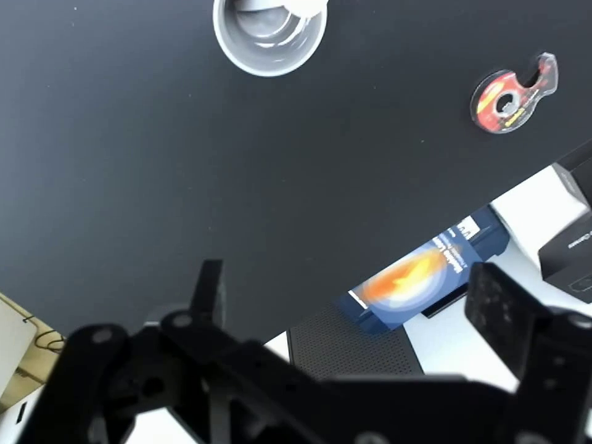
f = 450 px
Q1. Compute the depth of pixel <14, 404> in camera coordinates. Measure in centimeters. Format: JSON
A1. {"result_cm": 172.3}

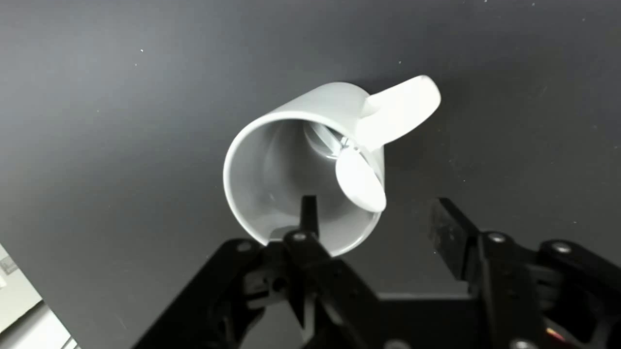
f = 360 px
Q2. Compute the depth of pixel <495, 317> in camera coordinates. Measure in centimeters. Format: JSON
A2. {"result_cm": 7.8}

